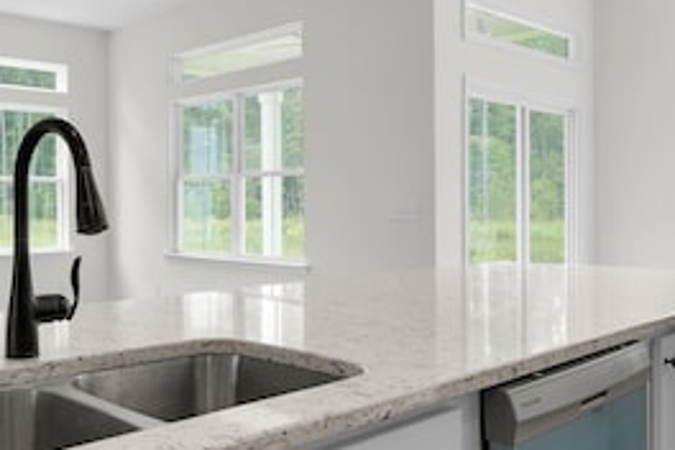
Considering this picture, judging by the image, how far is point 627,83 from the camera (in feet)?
20.8

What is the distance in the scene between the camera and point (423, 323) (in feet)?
5.36

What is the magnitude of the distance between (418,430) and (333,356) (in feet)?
0.67

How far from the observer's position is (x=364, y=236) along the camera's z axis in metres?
5.25

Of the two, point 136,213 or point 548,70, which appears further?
point 136,213

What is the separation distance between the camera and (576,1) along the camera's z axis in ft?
20.7

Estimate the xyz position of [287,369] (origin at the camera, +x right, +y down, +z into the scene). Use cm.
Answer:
(-10, 26, 137)

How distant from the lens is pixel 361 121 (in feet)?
17.2

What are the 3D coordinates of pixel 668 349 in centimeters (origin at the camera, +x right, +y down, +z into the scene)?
(80, 30, 196)

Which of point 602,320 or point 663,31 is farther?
point 663,31

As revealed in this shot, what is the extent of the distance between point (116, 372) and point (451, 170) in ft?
12.6

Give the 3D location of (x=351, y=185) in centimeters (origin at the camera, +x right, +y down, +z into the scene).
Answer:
(7, -28, 532)

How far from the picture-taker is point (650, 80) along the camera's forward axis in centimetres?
623

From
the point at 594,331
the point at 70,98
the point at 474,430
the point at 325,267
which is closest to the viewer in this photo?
the point at 474,430

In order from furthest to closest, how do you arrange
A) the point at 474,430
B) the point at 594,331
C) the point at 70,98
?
the point at 70,98, the point at 594,331, the point at 474,430

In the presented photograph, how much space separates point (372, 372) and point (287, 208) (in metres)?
4.84

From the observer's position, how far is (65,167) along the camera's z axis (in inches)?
278

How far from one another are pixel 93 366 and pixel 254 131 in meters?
5.06

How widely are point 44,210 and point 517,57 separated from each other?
4.46 meters

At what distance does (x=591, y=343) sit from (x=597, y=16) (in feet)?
18.5

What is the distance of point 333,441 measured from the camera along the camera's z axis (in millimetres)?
998

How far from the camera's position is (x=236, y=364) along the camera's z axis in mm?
1442

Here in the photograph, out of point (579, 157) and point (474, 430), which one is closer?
point (474, 430)
